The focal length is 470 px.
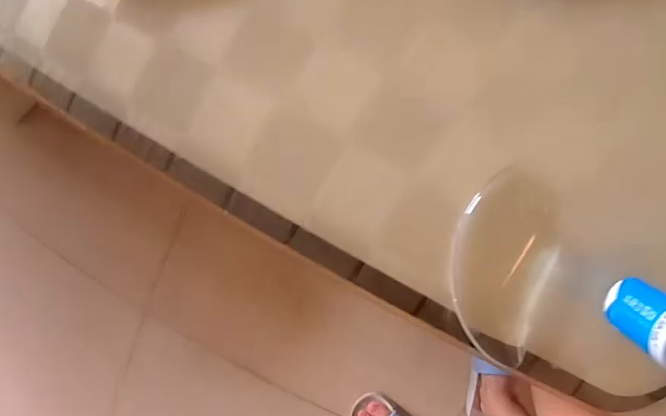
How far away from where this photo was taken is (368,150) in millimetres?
276

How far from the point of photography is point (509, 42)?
262mm

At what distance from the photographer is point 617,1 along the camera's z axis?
0.254 m

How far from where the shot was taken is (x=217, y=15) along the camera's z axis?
271 mm

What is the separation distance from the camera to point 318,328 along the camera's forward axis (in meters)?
0.751

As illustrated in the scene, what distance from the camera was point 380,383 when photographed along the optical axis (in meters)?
0.759

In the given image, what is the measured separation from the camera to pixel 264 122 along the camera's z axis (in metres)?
0.277

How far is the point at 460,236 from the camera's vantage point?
0.271 metres
